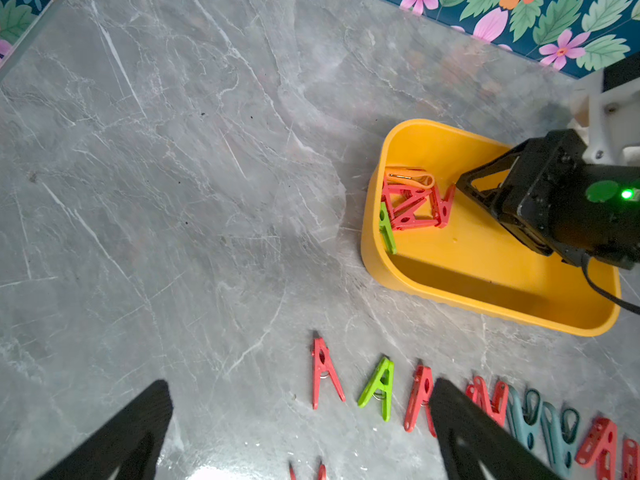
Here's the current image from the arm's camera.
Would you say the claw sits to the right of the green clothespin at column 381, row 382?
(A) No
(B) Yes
A
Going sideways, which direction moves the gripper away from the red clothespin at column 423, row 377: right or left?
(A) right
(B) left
B
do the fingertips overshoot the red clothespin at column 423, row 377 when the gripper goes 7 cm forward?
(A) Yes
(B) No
B
